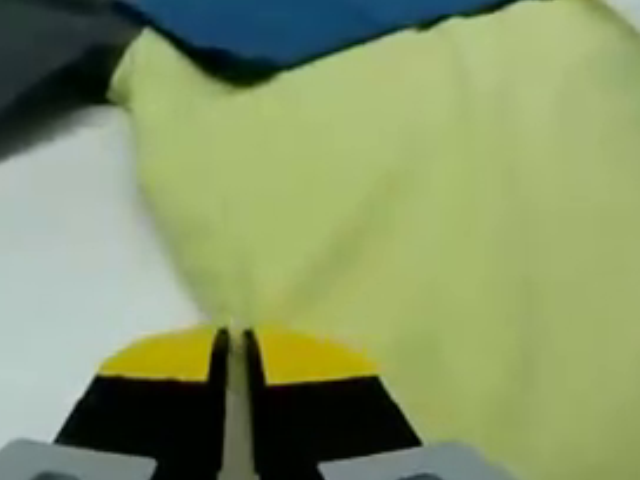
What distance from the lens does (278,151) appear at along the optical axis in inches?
6.89

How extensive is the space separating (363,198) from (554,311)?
0.257 feet

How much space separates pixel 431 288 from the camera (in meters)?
0.155

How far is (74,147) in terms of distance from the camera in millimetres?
161

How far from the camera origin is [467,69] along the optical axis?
0.751 feet

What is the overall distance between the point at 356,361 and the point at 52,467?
0.211ft

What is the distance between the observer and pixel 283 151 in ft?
0.576

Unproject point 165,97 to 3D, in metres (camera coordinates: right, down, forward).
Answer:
(-0.058, -0.053, 0.178)

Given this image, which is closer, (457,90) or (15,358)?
(15,358)

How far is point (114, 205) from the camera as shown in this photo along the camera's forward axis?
15.2 centimetres

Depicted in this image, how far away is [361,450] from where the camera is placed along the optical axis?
7.8cm

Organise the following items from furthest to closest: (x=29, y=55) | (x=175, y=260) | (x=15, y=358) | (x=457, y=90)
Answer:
1. (x=457, y=90)
2. (x=29, y=55)
3. (x=175, y=260)
4. (x=15, y=358)

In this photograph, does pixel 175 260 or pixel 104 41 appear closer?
pixel 175 260

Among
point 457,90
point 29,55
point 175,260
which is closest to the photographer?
point 175,260

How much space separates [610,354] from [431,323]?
2.77 inches

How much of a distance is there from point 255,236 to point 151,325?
0.138 ft

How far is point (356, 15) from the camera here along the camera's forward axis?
228 millimetres

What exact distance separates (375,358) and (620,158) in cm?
16.5

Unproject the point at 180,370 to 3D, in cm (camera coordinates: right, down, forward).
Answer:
(-2.7, 2.7, 9.7)

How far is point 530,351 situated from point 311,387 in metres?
0.085

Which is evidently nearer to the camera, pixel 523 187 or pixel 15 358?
pixel 15 358

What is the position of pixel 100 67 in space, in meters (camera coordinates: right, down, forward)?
(-0.088, -0.067, 0.177)

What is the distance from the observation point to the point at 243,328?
0.135 meters
